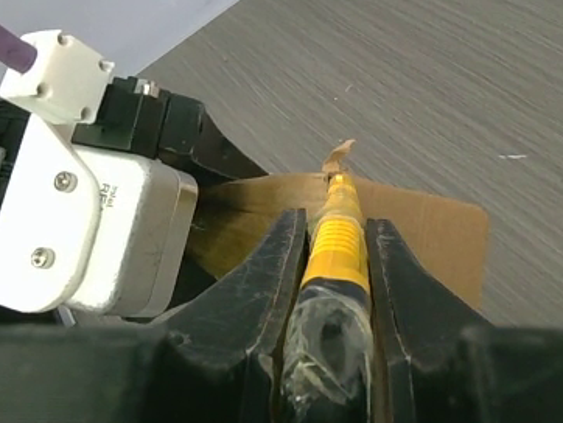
Is the spot at [395, 136] or is the spot at [45, 192] the farther one from the camera?
Answer: the spot at [395, 136]
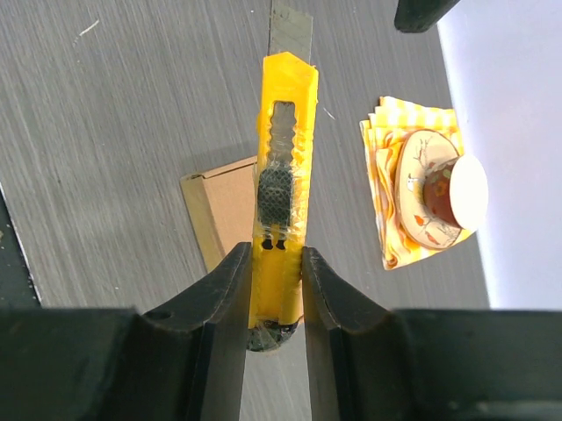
Is the spot at [109, 185] or is the spot at [287, 307] the farther one from the camera?
Answer: the spot at [109, 185]
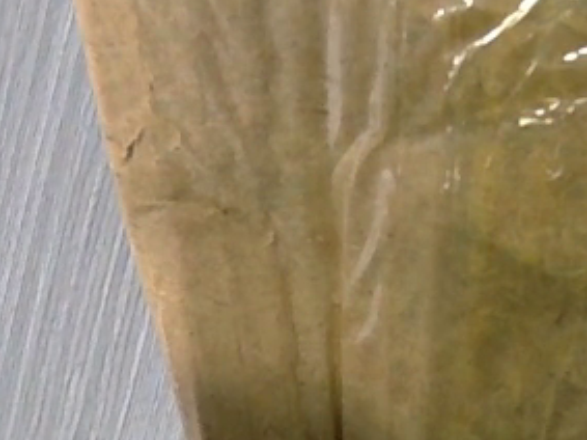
Is the spot at [92, 389] or is the spot at [200, 391] the farther one from the camera?
Answer: the spot at [92, 389]
